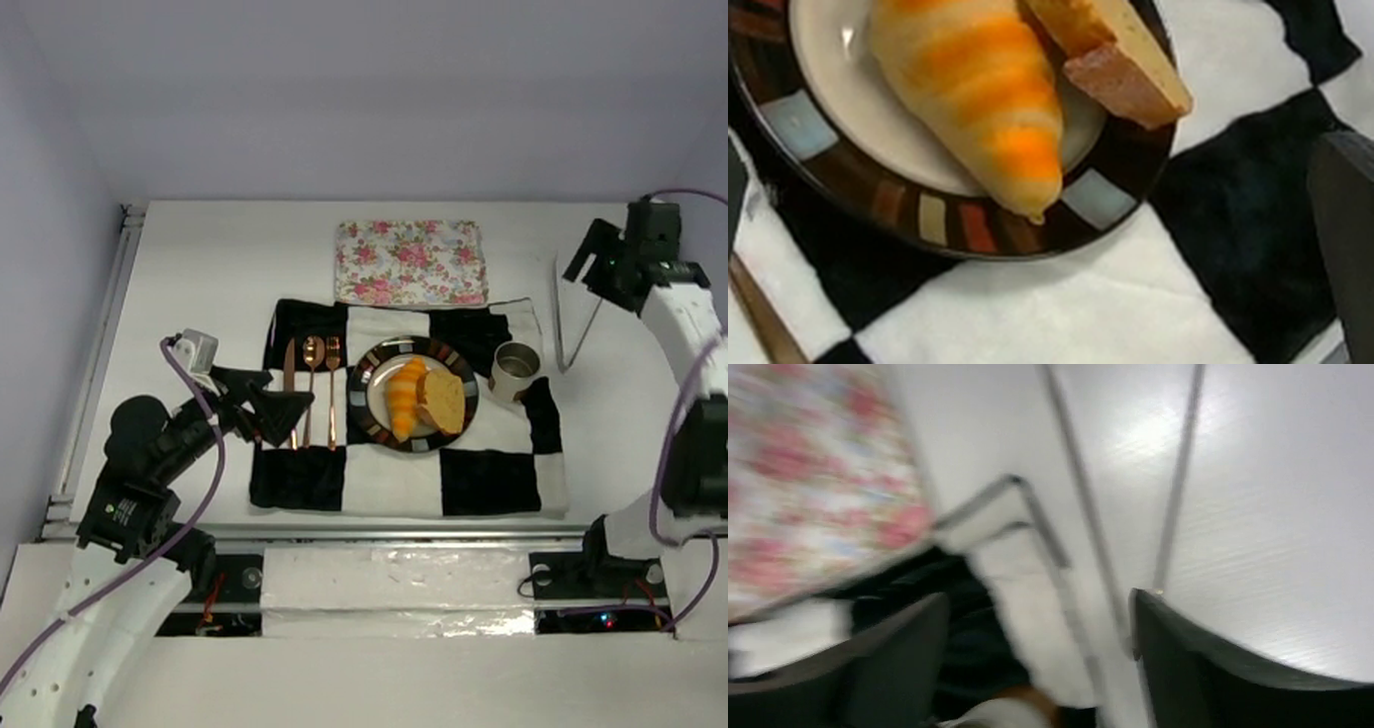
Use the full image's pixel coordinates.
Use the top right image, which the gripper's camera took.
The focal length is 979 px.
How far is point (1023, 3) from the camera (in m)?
0.42
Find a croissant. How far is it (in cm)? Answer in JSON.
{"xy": [966, 59], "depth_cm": 39.7}
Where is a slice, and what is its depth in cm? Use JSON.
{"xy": [1090, 21], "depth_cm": 40.3}
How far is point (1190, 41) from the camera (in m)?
0.53
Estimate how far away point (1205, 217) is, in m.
0.47
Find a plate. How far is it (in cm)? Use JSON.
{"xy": [779, 108], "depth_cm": 37.7}
